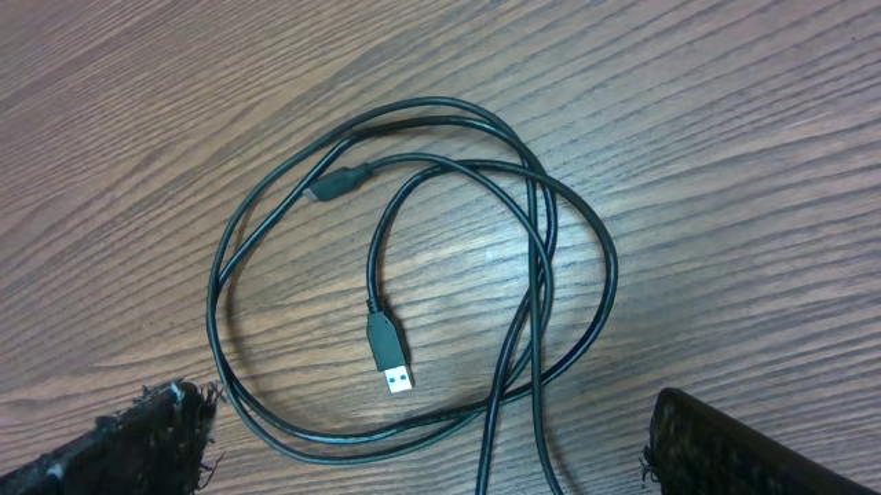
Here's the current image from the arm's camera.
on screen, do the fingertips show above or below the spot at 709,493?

above

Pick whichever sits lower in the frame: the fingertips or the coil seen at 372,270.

the fingertips

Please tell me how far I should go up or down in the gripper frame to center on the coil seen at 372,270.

3.5 cm down

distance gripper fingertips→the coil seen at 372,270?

13.9 cm

